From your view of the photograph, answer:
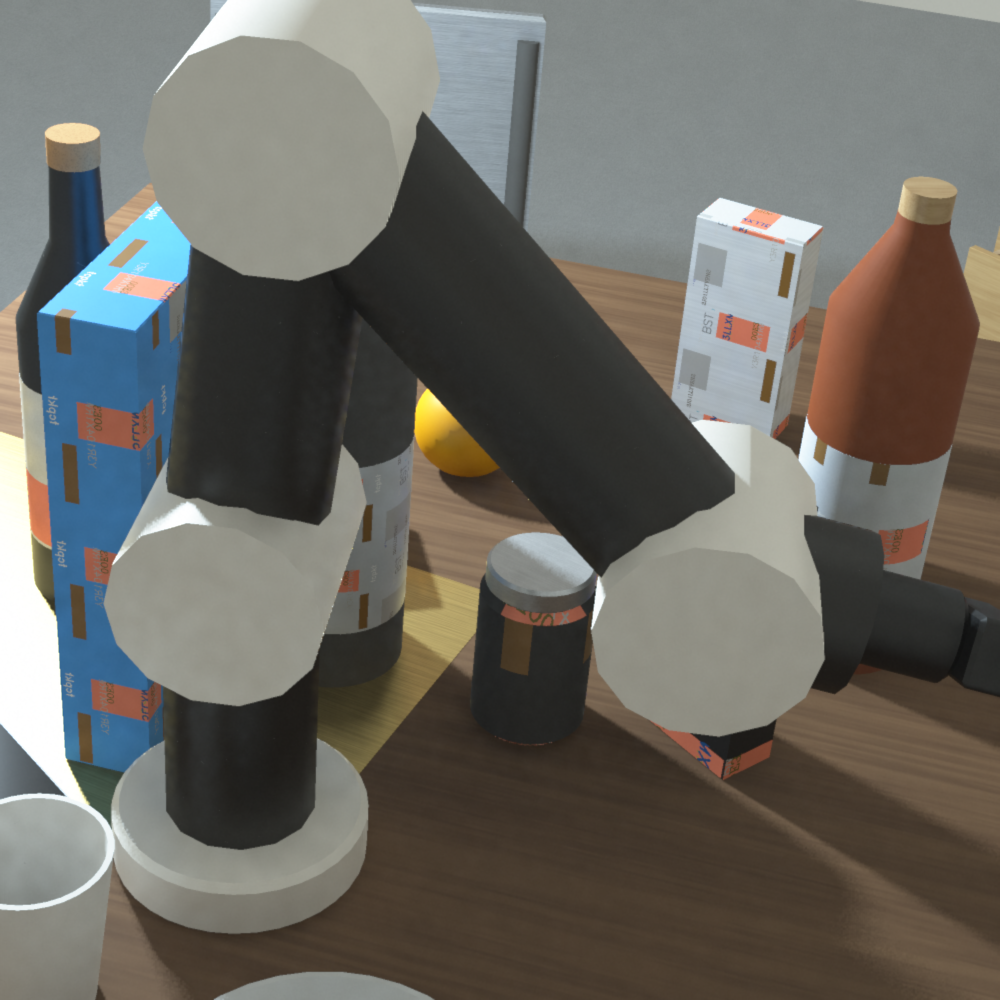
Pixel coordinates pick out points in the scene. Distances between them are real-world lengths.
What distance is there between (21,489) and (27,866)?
0.433 meters

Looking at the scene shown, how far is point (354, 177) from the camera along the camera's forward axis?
74.6 centimetres

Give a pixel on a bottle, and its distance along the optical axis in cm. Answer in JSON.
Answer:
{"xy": [893, 381], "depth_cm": 107.9}

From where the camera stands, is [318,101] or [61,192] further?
[61,192]

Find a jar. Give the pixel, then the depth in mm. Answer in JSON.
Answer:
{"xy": [533, 640], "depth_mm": 1061}

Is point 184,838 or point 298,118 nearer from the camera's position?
point 298,118

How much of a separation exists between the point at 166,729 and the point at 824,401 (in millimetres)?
430

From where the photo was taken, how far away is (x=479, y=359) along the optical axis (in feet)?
2.616

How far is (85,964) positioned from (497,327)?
0.362m

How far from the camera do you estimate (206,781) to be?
37.23 inches

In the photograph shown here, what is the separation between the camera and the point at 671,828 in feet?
3.472

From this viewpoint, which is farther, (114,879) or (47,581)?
(47,581)

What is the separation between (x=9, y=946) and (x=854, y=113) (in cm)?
403.8

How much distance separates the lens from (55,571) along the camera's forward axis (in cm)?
99.9

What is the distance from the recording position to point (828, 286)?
12.292ft

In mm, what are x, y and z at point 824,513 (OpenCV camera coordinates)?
(196, 8, 1141)

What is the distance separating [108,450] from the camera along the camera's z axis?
0.949 metres

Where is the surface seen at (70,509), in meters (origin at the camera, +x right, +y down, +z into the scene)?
(-0.221, 0.005, 0.974)

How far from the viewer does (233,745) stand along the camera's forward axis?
93.1 cm
